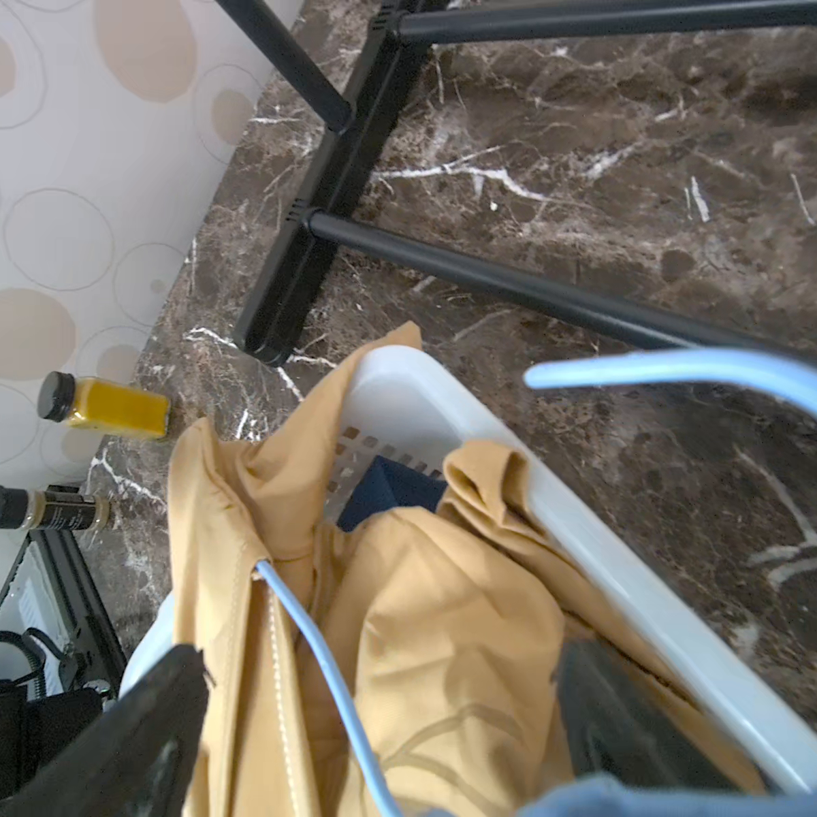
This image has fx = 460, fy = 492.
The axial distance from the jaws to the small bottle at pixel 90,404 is thirty-one centimetres.
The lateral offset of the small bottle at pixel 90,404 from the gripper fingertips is twenty-seven centimetres left.
